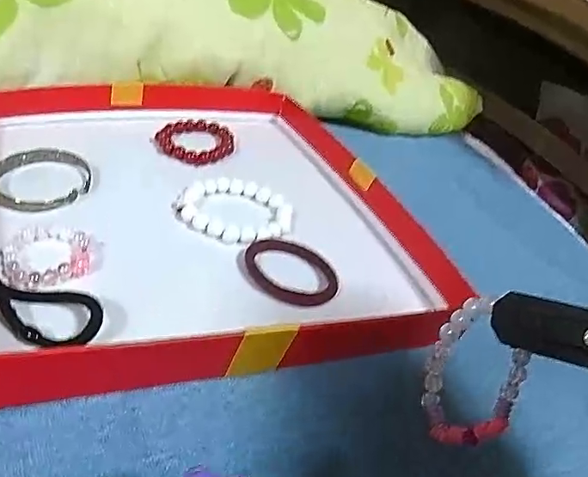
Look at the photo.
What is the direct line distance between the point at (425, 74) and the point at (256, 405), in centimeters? 48.4 cm
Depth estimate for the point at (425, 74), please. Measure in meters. 0.581 m
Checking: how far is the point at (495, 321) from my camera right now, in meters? 0.178 m
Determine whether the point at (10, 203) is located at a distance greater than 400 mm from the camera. nope
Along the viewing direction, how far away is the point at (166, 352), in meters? 0.190 m
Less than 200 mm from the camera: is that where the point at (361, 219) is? nope
